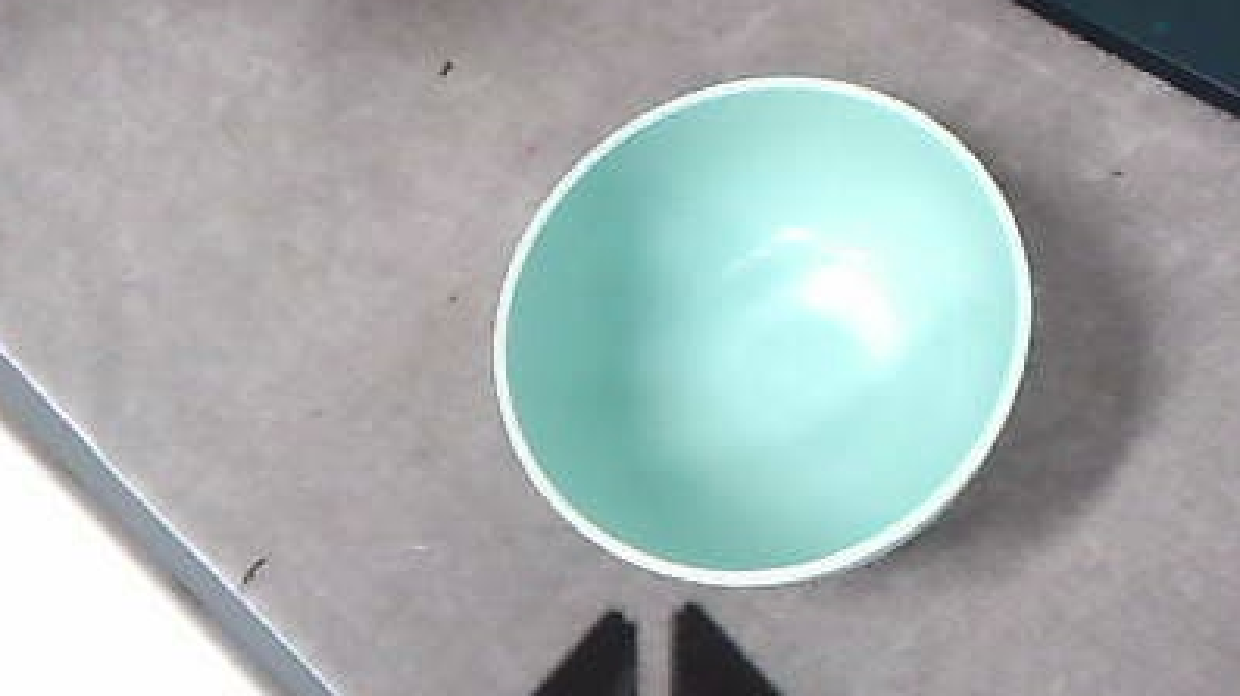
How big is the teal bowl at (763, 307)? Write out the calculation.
Real size ≈ 12.2 cm
Edges: (498, 332), (1029, 332)
Size in pixels = 1029 − 498 = 531 px
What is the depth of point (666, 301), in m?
0.366
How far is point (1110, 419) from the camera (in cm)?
33.5
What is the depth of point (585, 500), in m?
0.317
